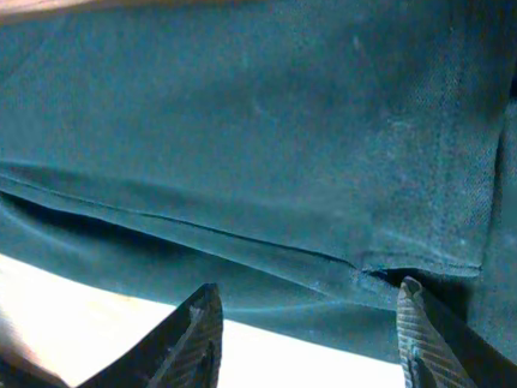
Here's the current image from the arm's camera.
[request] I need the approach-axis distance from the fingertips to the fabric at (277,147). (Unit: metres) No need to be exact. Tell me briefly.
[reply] Roughly 0.08 meters ahead of the tips.
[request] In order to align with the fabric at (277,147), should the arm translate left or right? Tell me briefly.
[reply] I'm going with left.
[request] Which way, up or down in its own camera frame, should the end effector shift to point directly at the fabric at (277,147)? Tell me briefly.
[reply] Camera frame says up.
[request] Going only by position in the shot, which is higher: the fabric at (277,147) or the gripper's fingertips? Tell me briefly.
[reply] The fabric at (277,147) is higher in the shot.
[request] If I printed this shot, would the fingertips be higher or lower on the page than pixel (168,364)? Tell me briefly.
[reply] In the shot, the fingertips appear higher than pixel (168,364).
